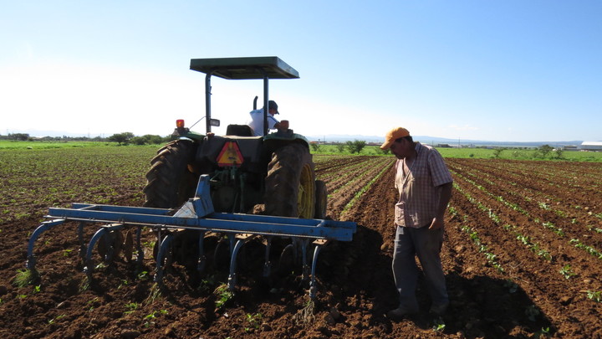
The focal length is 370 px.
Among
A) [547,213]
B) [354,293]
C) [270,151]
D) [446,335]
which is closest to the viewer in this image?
[446,335]

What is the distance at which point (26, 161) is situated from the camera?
23.1 metres

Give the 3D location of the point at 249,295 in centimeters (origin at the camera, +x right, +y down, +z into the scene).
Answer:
(-50, 122, 362)

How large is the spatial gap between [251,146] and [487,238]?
4.16 metres

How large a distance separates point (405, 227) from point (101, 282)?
3108mm

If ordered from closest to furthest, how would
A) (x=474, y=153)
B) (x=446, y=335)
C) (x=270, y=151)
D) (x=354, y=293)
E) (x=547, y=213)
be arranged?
(x=446, y=335) < (x=354, y=293) < (x=270, y=151) < (x=547, y=213) < (x=474, y=153)

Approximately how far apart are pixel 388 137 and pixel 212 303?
7.33 ft

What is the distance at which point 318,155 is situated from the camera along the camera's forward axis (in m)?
39.8

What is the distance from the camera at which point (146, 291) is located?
369cm

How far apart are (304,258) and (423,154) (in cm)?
144

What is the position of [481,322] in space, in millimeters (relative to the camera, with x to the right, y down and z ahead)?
(1554, 1320, 3217)

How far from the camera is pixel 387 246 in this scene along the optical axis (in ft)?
17.6

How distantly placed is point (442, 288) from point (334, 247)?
1994 mm

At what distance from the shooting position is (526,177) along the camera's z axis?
56.4ft

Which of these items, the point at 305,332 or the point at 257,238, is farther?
the point at 257,238

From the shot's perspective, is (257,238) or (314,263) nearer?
(314,263)

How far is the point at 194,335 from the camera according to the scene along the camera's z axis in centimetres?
297

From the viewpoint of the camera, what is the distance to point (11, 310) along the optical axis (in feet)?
10.8

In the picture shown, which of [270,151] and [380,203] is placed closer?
[270,151]

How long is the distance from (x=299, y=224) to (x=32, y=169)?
1975 cm

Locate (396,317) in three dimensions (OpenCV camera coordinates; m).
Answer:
(0.85, 1.31, 3.30)

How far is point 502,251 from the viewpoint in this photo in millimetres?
5270

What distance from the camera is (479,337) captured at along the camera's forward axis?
297 centimetres
